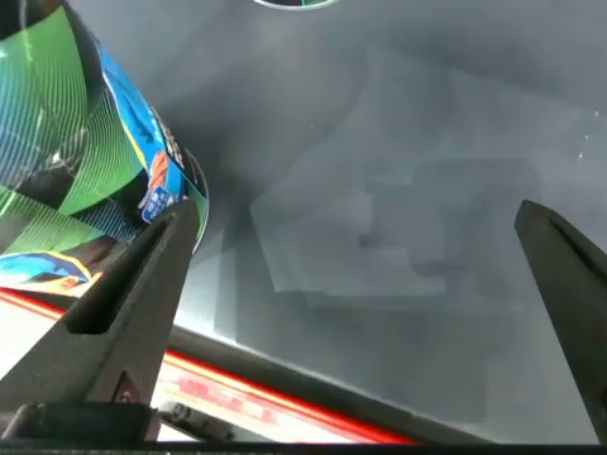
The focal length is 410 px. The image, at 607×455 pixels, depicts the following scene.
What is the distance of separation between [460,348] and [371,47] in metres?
0.125

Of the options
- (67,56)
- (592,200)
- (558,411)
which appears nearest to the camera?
(67,56)

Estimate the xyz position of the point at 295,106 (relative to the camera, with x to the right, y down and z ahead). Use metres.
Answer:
(-0.004, -0.049, 0.166)

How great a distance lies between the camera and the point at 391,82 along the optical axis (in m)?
0.168

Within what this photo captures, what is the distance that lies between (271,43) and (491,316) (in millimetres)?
139

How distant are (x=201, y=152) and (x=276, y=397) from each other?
0.309 feet

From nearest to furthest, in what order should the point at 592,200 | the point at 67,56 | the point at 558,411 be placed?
the point at 67,56, the point at 558,411, the point at 592,200

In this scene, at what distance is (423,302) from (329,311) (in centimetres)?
3.3

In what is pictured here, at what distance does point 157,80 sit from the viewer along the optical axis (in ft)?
0.562

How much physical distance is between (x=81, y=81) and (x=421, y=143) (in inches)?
4.65

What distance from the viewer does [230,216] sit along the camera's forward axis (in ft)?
0.504

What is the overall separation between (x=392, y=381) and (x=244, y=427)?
0.057 m

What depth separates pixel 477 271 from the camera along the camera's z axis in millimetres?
145

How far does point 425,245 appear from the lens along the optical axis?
148 millimetres

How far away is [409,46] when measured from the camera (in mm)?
173

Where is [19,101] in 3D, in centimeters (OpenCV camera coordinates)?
(-4.9, -2.2, 7.2)

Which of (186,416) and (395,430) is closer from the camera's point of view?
(395,430)

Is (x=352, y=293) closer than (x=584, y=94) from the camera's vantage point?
Yes

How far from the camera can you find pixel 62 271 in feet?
0.349

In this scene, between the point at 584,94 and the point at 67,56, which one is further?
the point at 584,94

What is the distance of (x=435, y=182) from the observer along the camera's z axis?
0.155 m

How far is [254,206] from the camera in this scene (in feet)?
0.506

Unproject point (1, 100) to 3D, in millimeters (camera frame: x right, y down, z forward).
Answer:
(-50, -21, 70)
